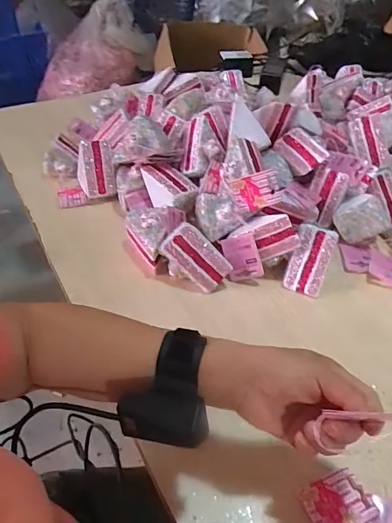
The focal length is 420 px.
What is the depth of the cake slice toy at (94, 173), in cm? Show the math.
Edge pixels: (92, 140), (98, 198)
Actual size ≈ 8.9 cm
Size in pixels = sqrt((98 - 92)^2 + (198 - 140)^2) = 58 px
Depth = focal length * actual size / size in pixels = 420 * 8.9 / 58 = 64.4 cm
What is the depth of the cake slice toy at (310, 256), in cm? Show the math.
Edge pixels: (320, 227), (299, 293)
Actual size ≈ 9.3 cm
Size in pixels = sqrt((320 - 299)^2 + (293 - 227)^2) = 69 px
Depth = focal length * actual size / size in pixels = 420 * 9.3 / 69 = 56.6 cm
